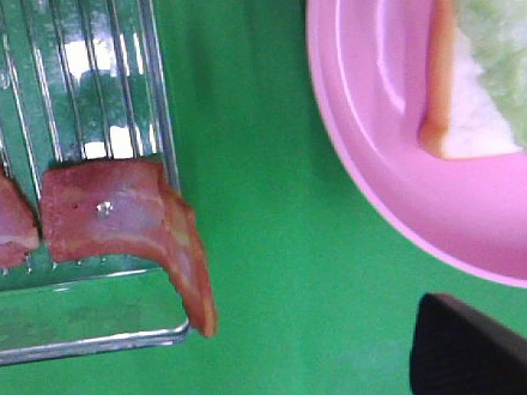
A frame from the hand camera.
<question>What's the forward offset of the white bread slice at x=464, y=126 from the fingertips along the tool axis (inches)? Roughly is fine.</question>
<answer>4 in</answer>
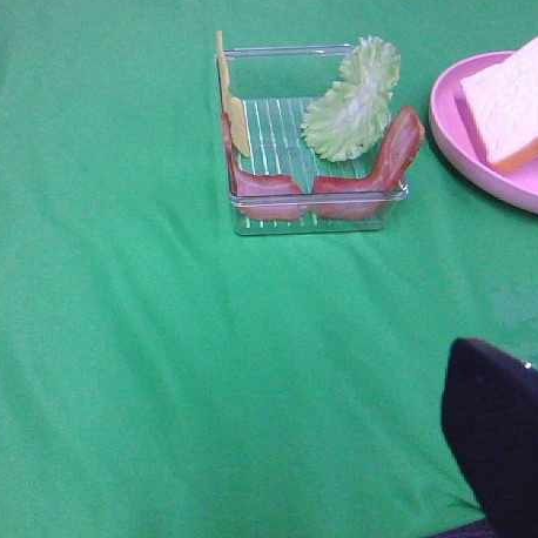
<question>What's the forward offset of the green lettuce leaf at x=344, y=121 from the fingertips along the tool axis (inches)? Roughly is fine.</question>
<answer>16 in</answer>
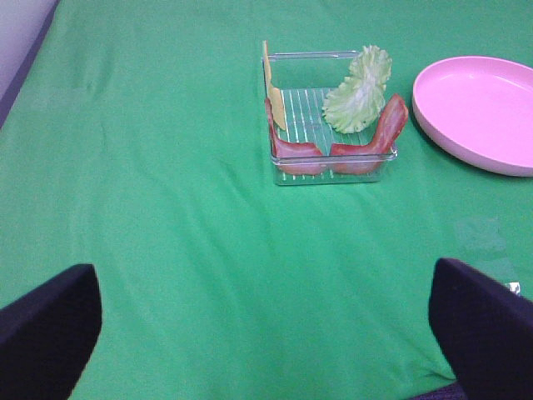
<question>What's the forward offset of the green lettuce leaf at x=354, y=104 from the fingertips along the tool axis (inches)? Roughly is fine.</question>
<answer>16 in</answer>
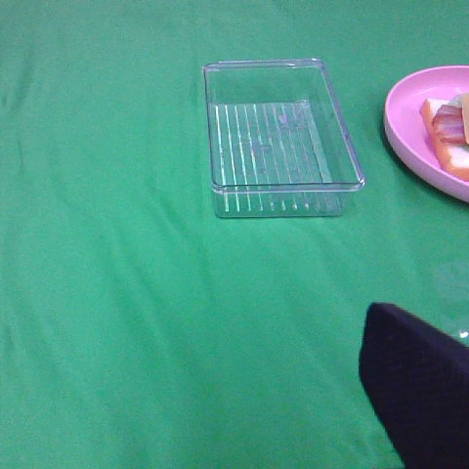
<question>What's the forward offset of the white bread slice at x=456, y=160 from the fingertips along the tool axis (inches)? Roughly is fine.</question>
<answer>14 in</answer>
